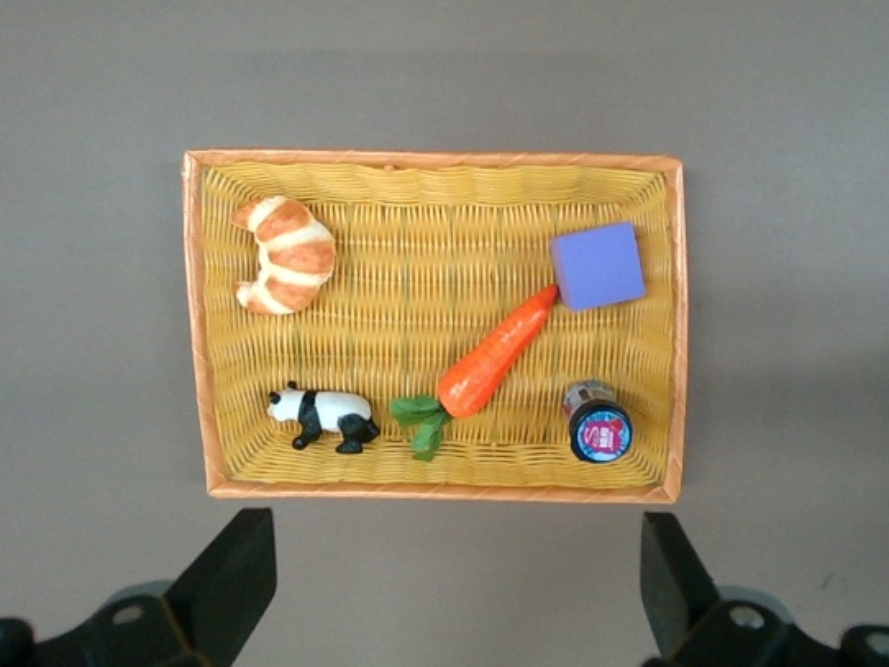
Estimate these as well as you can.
fingertip-to-purple block displacement ... Right 3 inches, up 3 inches, forward 14 inches
the tray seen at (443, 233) left or right of hand ... Left
wrist-cam vertical offset from the gripper axis to the tray ... Up 4 inches
the small bottle L/R of the jaws ... Right
the carrot ahead of fingertips along the approach axis ... 14 inches
the small bottle axial distance ahead of gripper ... 13 inches
the tray distance to camera ... 22 inches
